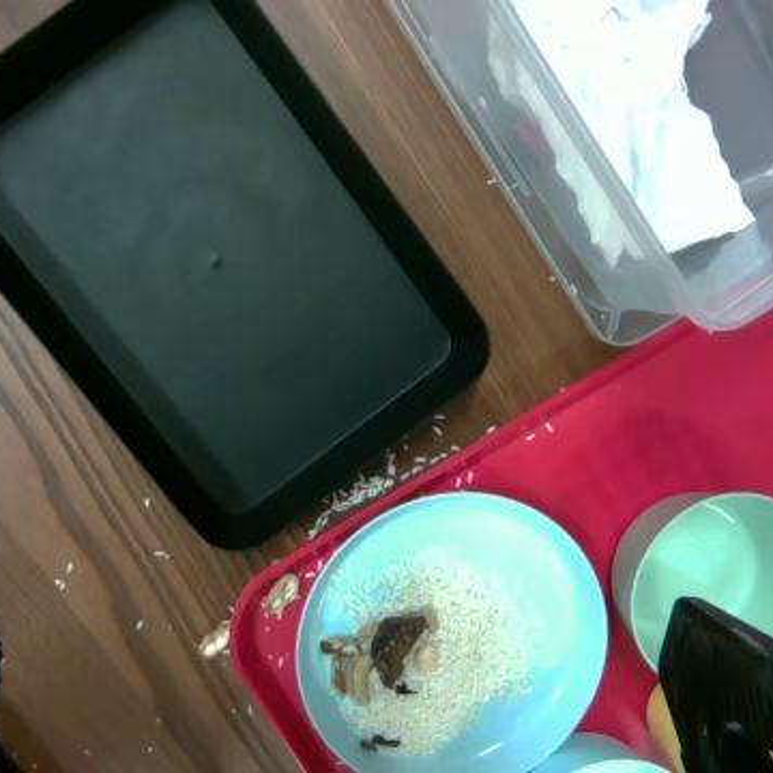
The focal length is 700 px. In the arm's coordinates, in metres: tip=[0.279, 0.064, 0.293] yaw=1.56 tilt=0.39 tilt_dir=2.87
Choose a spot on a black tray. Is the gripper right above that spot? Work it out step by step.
Black tray: pixel (144, 174)
Spot straight below the gripper: (270, 402)
Gap right in the picture ≈ -0.070 m
Gap up in the picture ≈ 0.128 m
Picture right, in the arm's axes = (cos(yaw), sin(yaw)) = (cos(1.56), sin(1.56)) = (0.011, 1.000)
Picture up, in the arm's axes = (-sin(yaw), cos(yaw)) = (-1.000, 0.011)
Move = gap right × picture right + gap up × picture up = -0.070 × (0.011, 1.000) + 0.128 × (-1.000, 0.011) = (-0.129, -0.069) m
Target = tip + move = (0.279, 0.064) + (-0.129, -0.069) = (0.150, -0.005) m
Distance to move = √((-0.129)² + (-0.069)²) = 0.146 m
Lined up (within 0.02 m)? 0.146 ≥ 0.02, so no
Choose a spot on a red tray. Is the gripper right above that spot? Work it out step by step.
Red tray: pixel (726, 411)
Spot straight below the gripper: (270, 402)
Gap right in the picture ≈ 0.284 m
Gap up in the picture ≈ -0.005 m
Picture right, in the arm's axes = (cos(yaw), sin(yaw)) = (cos(1.56), sin(1.56)) = (0.011, 1.000)
Picture up, in the arm's axes = (-sin(yaw), cos(yaw)) = (-1.000, 0.011)
Move = gap right × picture right + gap up × picture up = 0.284 × (0.011, 1.000) + (-0.005) × (-1.000, 0.011) = (0.008, 0.284) m
Target = tip + move = (0.279, 0.064) + (0.008, 0.284) = (0.287, 0.348) m
Distance to move = √(0.008² + 0.284²) = 0.284 m
Lined up (within 0.02 m)? 0.284 ≥ 0.02, so no
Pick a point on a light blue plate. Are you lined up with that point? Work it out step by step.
Light blue plate: pixel (492, 535)
Spot straight below the gripper: (270, 402)
Gap right in the picture ≈ 0.133 m
Gap up in the picture ≈ -0.079 m
Picture right, in the arm's axes = (cos(yaw), sin(yaw)) = (cos(1.56), sin(1.56)) = (0.011, 1.000)
Picture up, in the arm's axes = (-sin(yaw), cos(yaw)) = (-1.000, 0.011)
Move = gap right × picture right + gap up × picture up = 0.133 × (0.011, 1.000) + (-0.079) × (-1.000, 0.011) = (0.080, 0.132) m
Target = tip + move = (0.279, 0.064) + (0.080, 0.132) = (0.359, 0.196) m
Distance to move = √(0.080² + 0.132²) = 0.154 m
Lined up (within 0.02 m)? 0.154 ≥ 0.02, so no
